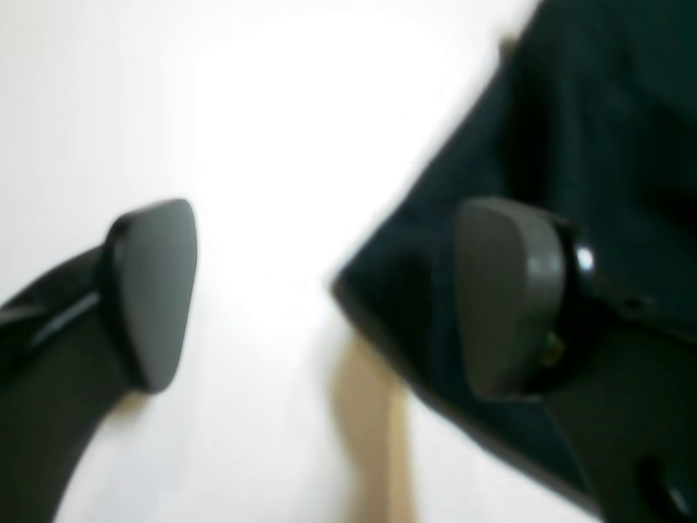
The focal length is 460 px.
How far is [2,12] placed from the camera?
136mm

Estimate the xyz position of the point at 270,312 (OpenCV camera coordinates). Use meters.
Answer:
(-0.023, 0.015, 0.136)

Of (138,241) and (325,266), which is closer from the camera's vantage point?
(138,241)

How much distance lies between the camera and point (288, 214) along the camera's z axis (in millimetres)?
144

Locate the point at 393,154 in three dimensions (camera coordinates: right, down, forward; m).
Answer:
(0.015, -0.036, 0.159)

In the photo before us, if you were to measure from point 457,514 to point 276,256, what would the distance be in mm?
92

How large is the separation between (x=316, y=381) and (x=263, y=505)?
0.035 metres

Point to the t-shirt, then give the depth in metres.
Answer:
[671, 115], 0.198 metres

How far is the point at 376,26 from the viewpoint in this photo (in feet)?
0.556

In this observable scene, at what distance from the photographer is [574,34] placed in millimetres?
193

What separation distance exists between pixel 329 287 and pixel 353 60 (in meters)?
0.082

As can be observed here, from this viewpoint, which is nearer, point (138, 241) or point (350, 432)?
point (138, 241)

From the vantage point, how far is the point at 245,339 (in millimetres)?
132

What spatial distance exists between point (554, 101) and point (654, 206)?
56mm

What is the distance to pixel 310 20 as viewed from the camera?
0.534 ft

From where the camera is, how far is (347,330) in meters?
0.141

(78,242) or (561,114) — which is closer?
(78,242)

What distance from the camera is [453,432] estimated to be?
0.468 feet
